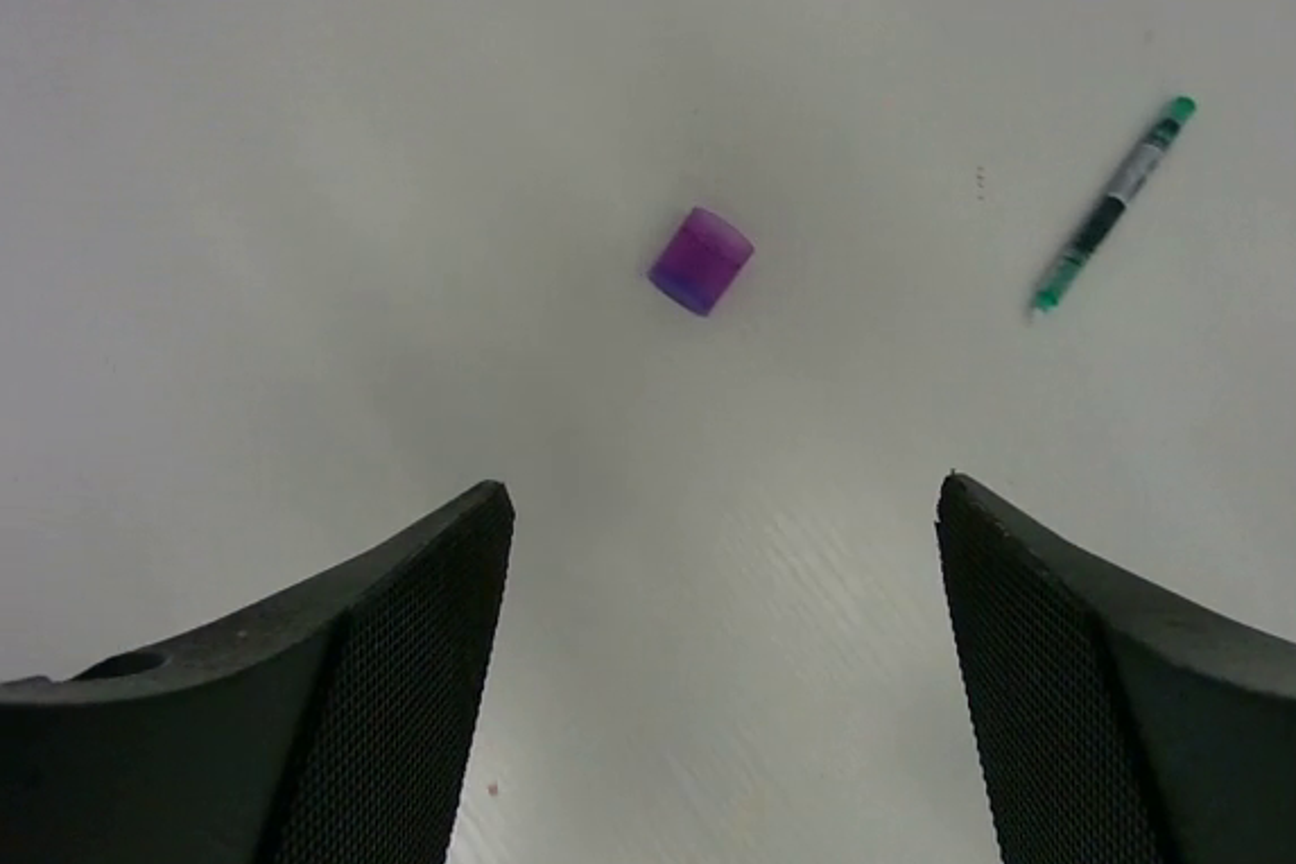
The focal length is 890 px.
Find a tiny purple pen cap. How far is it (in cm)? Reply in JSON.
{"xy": [706, 252], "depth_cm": 31.2}
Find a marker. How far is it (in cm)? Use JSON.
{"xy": [1145, 157], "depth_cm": 35.6}
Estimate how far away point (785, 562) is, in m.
0.316
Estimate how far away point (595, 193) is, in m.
0.321
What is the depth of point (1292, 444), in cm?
36.1
